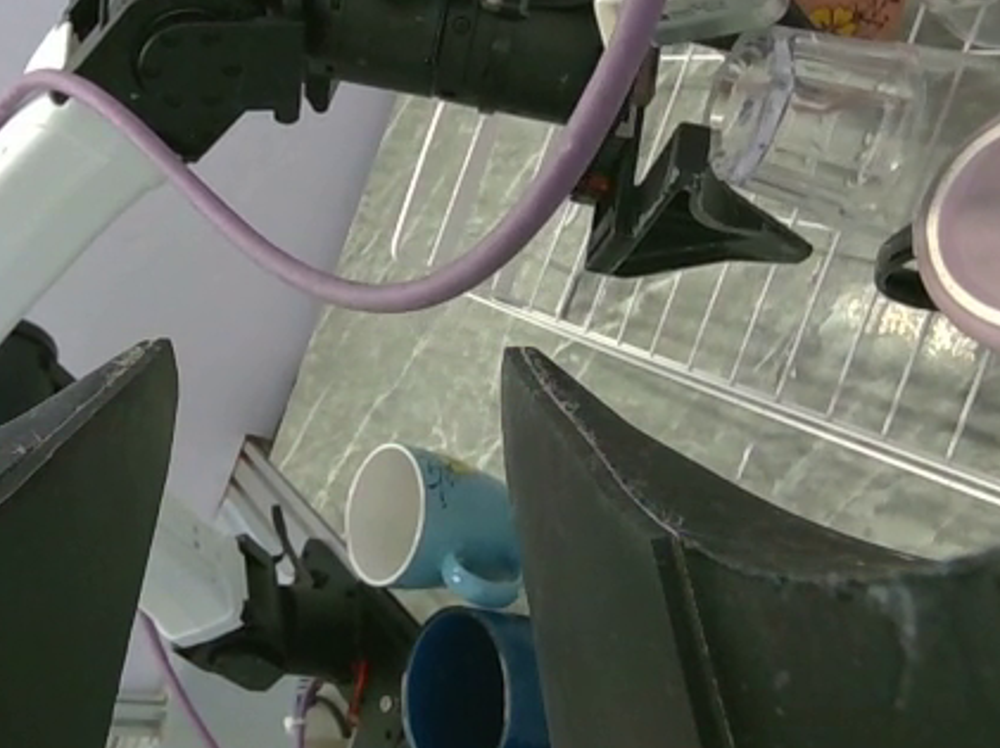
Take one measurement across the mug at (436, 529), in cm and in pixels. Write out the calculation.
True span ≈ 7.3 cm
Endpoints: (425, 588), (450, 460)
Span in the image = √((450 − 425)² + (588 − 460)²) = 130 px
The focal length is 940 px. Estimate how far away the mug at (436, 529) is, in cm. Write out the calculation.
Depth = focal length × true span / span in the image = 940 × 7.3 / 130 = 52.8 cm
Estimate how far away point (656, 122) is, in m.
0.604
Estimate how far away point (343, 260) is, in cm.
92.2
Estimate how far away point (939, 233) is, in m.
0.294
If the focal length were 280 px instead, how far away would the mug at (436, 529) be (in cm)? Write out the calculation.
Depth = focal length × true span / span in the image = 280 × 7.3 / 130 = 15.7 cm
